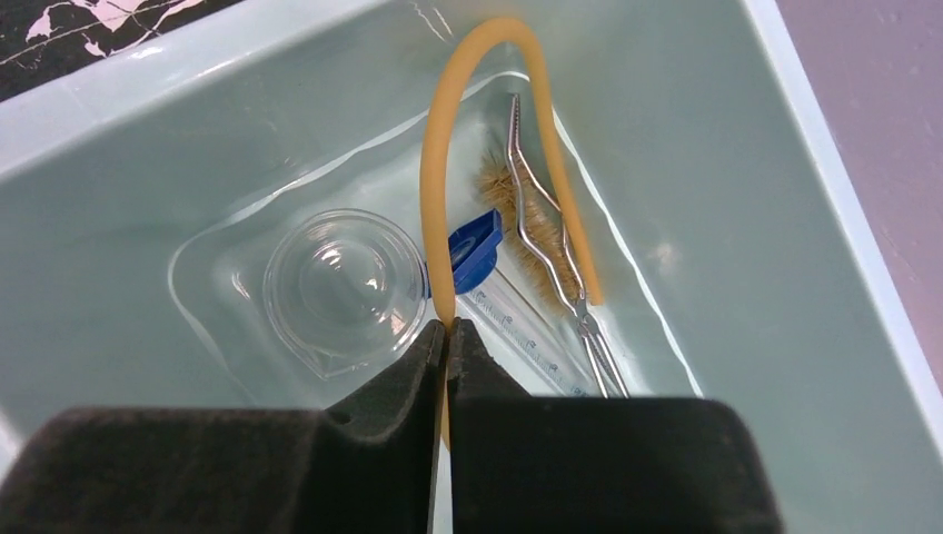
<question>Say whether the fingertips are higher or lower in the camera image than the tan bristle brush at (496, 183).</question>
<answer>Lower</answer>
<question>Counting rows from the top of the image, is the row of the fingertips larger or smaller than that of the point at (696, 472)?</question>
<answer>Smaller</answer>
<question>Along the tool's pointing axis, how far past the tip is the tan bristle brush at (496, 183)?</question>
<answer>11.3 centimetres</answer>
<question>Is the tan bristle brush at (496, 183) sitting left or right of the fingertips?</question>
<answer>Right</answer>
